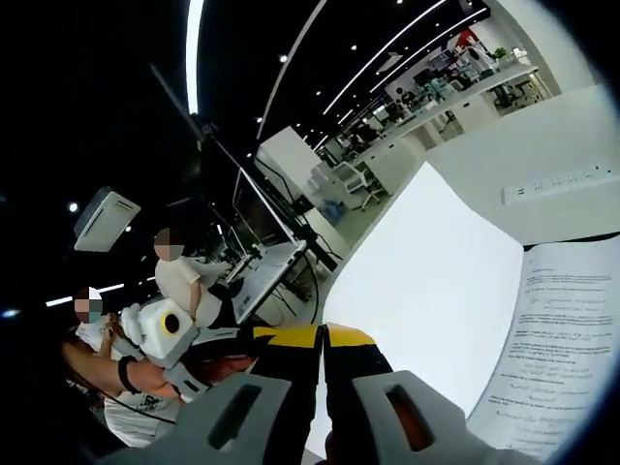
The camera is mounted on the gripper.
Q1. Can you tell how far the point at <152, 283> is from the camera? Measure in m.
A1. ~4.13 meters

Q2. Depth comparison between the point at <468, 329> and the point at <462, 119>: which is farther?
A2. the point at <462, 119>

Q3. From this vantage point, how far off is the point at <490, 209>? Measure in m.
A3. ~0.27 meters

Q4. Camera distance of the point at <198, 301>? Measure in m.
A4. ~1.35 meters

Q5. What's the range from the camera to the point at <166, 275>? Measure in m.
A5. ~1.29 meters

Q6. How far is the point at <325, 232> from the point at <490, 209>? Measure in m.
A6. ~1.72 meters

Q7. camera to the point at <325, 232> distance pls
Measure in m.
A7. ~1.98 meters

